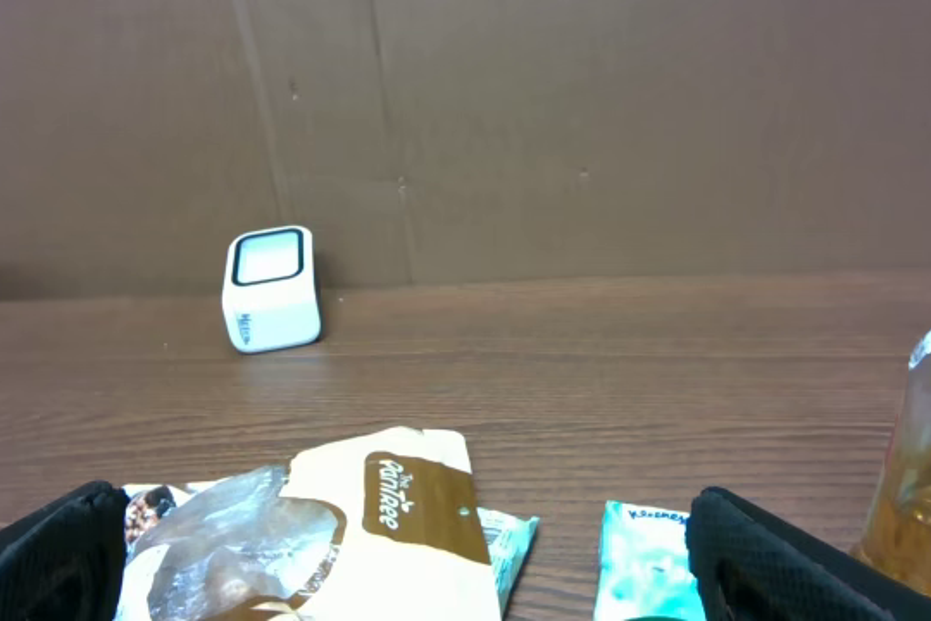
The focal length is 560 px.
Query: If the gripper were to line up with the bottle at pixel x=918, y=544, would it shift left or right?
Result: right
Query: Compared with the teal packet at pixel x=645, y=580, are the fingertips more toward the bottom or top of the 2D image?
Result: top
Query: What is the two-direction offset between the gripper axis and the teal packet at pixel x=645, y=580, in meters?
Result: right by 0.100 m, down by 0.144 m
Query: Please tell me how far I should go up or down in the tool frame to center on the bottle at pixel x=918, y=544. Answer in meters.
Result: down by 0.107 m
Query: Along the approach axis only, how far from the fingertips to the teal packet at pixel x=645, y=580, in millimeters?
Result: 105 mm
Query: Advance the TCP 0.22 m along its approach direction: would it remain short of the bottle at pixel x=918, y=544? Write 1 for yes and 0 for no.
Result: 0
